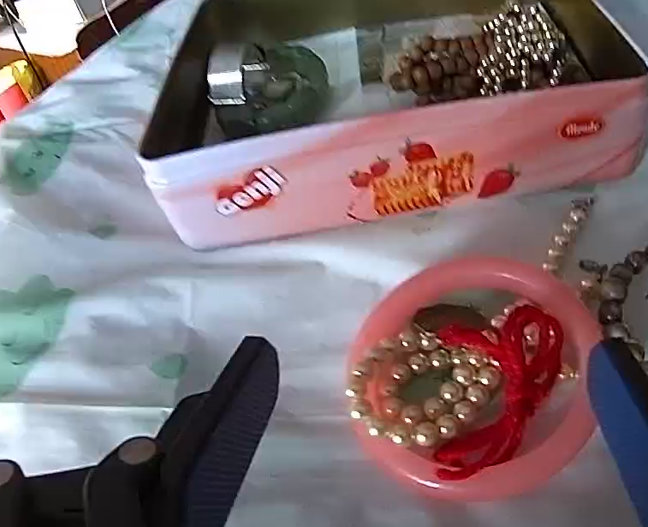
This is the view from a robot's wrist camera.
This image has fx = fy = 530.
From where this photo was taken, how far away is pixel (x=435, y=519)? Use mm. 127 millimeters
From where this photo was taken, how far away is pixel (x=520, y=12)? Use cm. 19.9 centimeters
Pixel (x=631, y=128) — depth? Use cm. 16.4 centimeters
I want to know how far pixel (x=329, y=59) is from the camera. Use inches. 10.8 inches
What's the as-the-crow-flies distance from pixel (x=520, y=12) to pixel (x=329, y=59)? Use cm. 11.2 centimeters
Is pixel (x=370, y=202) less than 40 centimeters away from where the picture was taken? Yep
